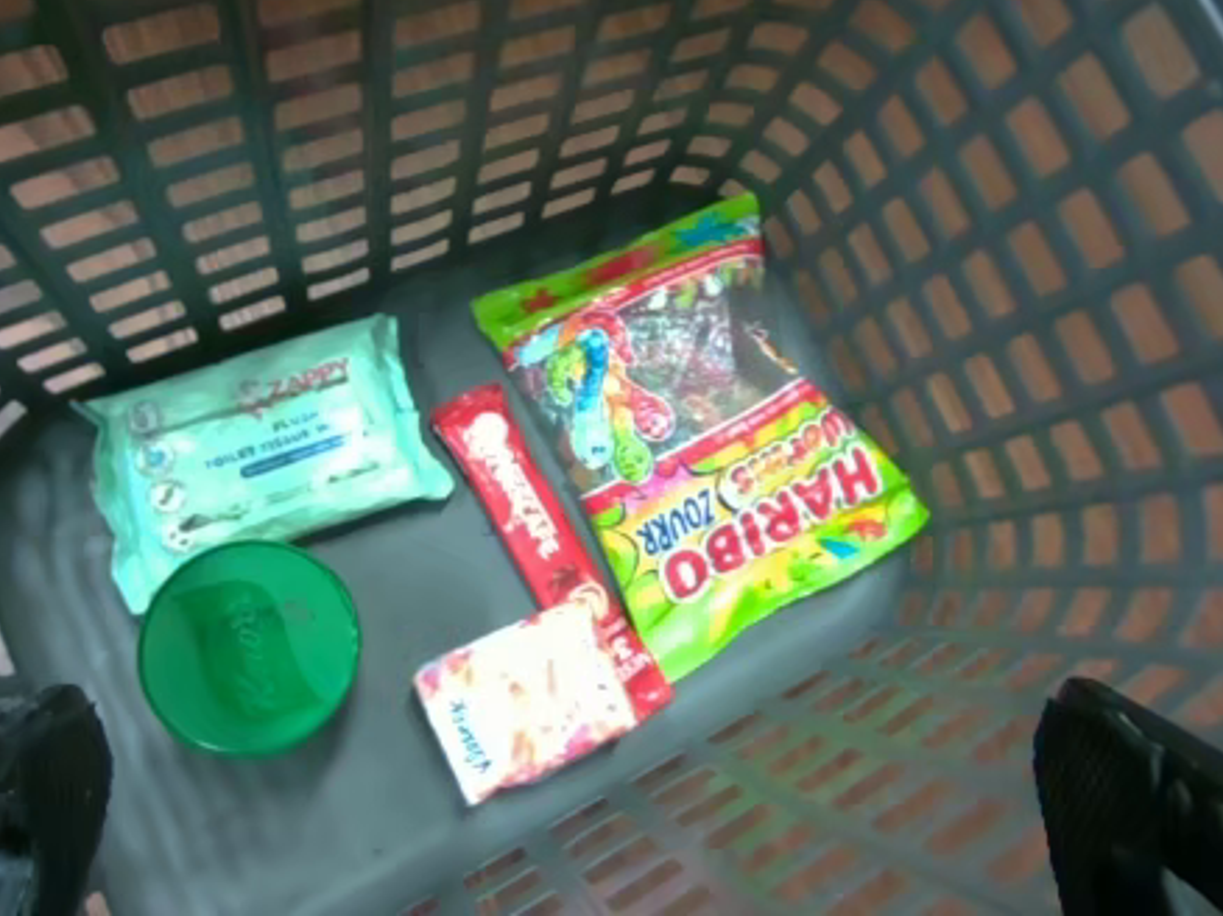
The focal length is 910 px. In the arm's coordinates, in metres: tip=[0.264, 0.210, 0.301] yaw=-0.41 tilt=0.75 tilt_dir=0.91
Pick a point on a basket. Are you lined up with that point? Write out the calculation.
Basket: at (93, 146)
Going straight down, the gripper lands at: (414, 679)
Offset right in the picture: about -0.099 m
Offset up in the picture: about 0.135 m
Picture right, in the arm's axes = (cos(yaw), sin(yaw)) = (cos(-0.41), sin(-0.41)) = (0.917, -0.399)
Picture up, in the arm's axes = (-sin(yaw), cos(yaw)) = (0.399, 0.917)
Move = offset right * picture right + offset up * picture up = -0.099 * (0.917, -0.399) + 0.135 * (0.399, 0.917) = (-0.037, 0.163) m
New position = tip + move = (0.264, 0.210) + (-0.037, 0.163) = (0.227, 0.373) m
Distance to move = sqrt((-0.037)^2 + 0.163^2) = 0.167 m
Lined up (within 0.02 m)? 0.167 >= 0.02, so no
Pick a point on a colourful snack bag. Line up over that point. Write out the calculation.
Colourful snack bag: at (746, 498)
Going straight down, the gripper lands at: (414, 679)
Offset right in the picture: about 0.135 m
Offset up in the picture: about 0.075 m
Picture right, in the arm's axes = (cos(yaw), sin(yaw)) = (cos(-0.41), sin(-0.41)) = (0.917, -0.399)
Picture up, in the arm's axes = (-sin(yaw), cos(yaw)) = (0.399, 0.917)
Move = offset right * picture right + offset up * picture up = 0.135 * (0.917, -0.399) + 0.075 * (0.399, 0.917) = (0.154, 0.015) m
New position = tip + move = (0.264, 0.210) + (0.154, 0.015) = (0.418, 0.225) m
Distance to move = sqrt(0.154^2 + 0.015^2) = 0.155 m
Lined up before moving (within 0.02 m)? 0.155 >= 0.02, so no
